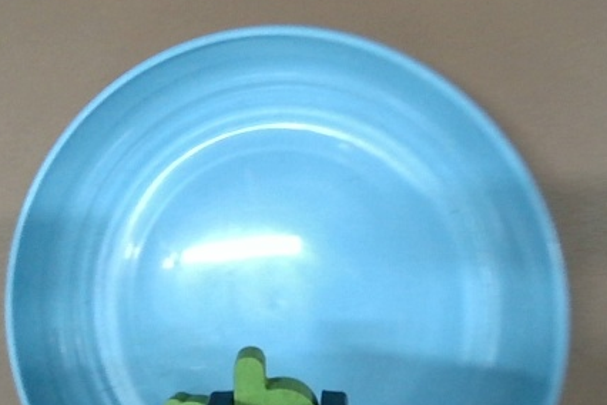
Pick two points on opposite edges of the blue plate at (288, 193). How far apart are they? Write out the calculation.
Real size ≈ 19.4 cm
Edge pixels: (13, 248), (561, 262)
Size in pixels = √((561 - 13)² + (262 - 248)²) = 548 px
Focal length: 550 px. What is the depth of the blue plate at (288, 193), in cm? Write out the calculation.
Depth = focal length × real size / size in pixels = 550 × 19.4 / 548 = 19.5 cm
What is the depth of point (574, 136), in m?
0.200
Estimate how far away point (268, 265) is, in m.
0.214
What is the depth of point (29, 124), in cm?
23.4
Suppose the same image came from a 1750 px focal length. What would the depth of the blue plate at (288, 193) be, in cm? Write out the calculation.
Depth = focal length × real size / size in pixels = 1750 × 19.4 / 548 = 62.0 cm
